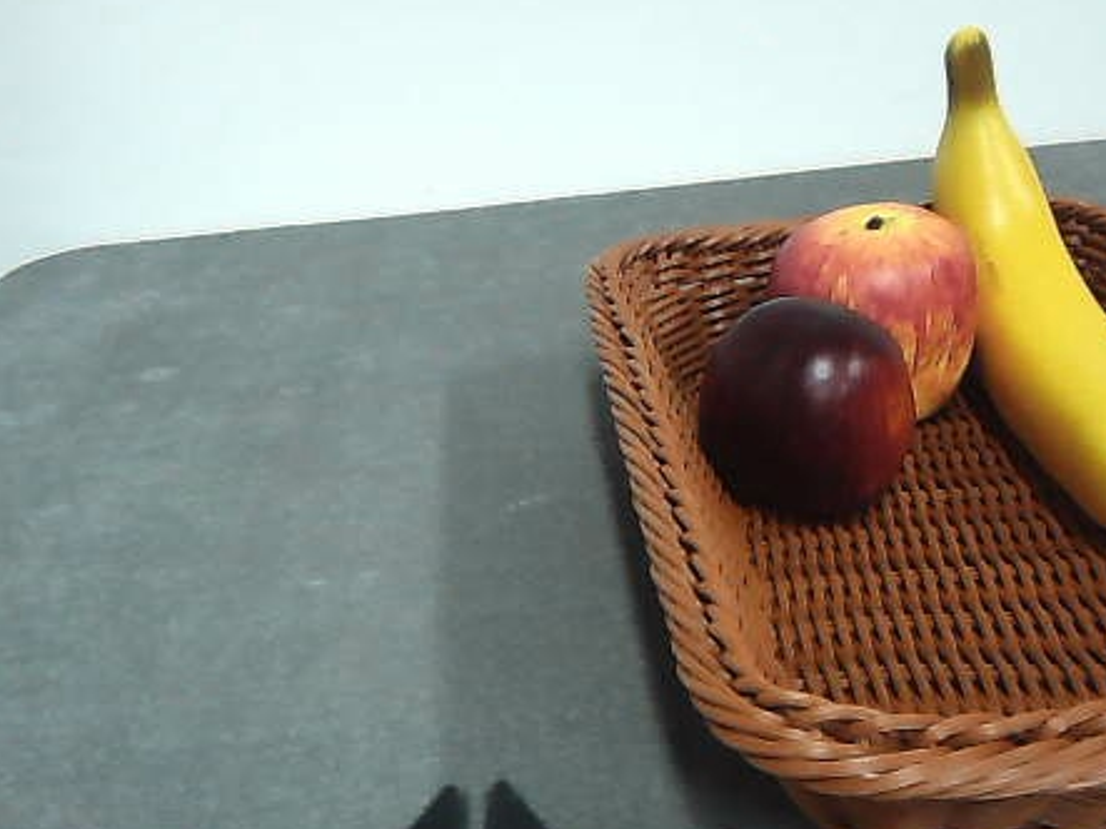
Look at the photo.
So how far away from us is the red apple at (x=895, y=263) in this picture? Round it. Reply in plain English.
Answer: The camera sees the red apple at (x=895, y=263) at a depth of 36 cm.
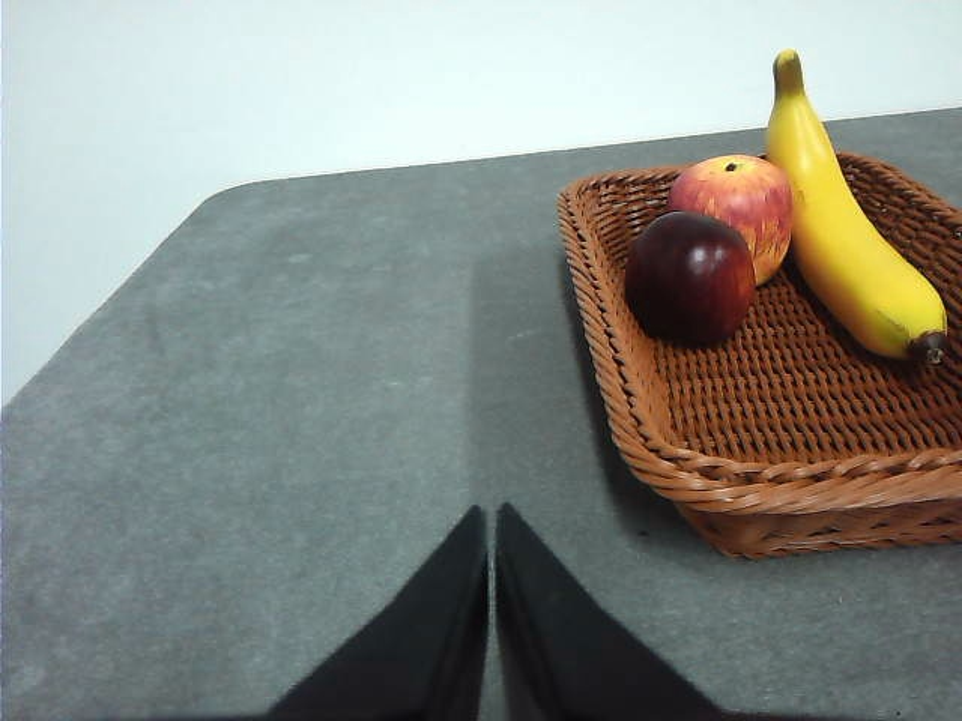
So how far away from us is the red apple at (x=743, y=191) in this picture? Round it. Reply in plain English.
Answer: The camera sees the red apple at (x=743, y=191) at a depth of 36 cm.
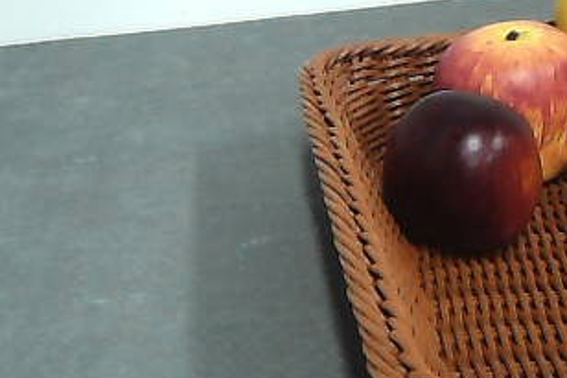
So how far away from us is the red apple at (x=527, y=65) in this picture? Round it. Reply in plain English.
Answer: The camera sees the red apple at (x=527, y=65) at a depth of 36 cm.
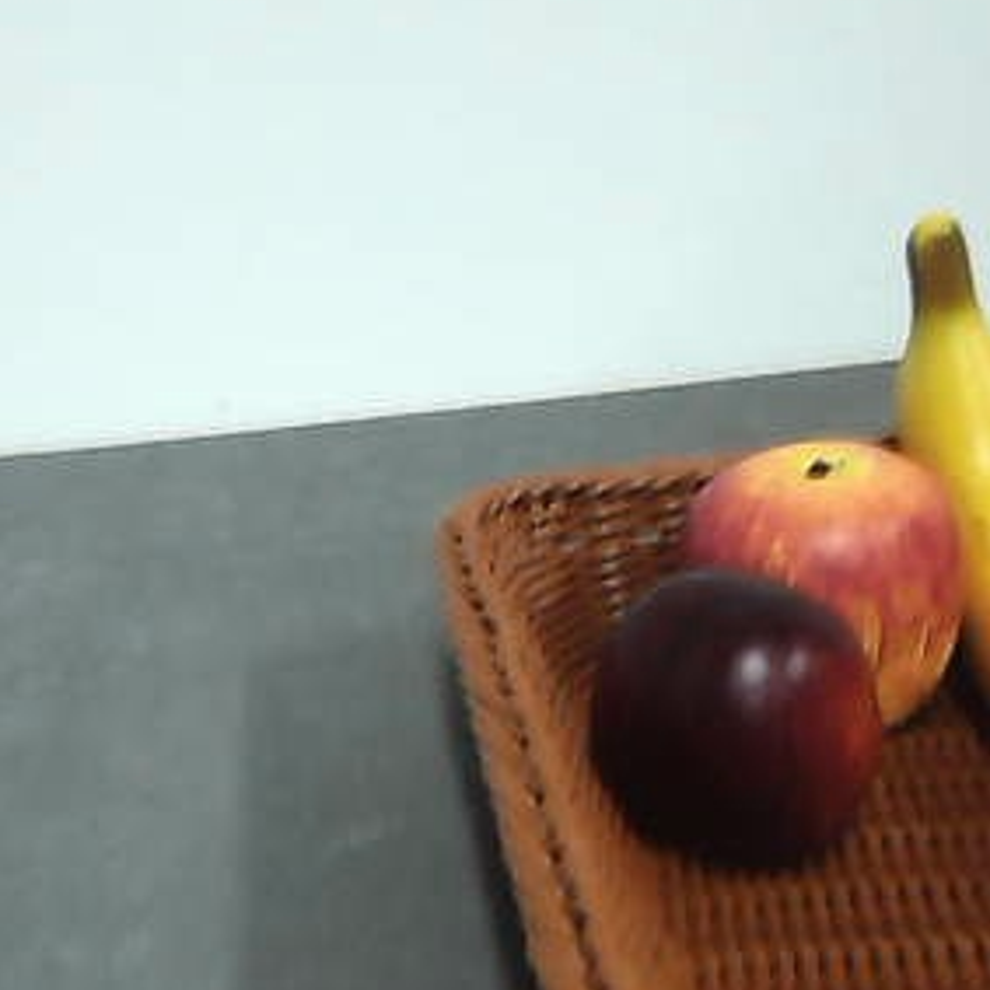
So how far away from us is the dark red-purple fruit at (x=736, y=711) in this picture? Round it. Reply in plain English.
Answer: The camera sees the dark red-purple fruit at (x=736, y=711) at a depth of 34 cm.
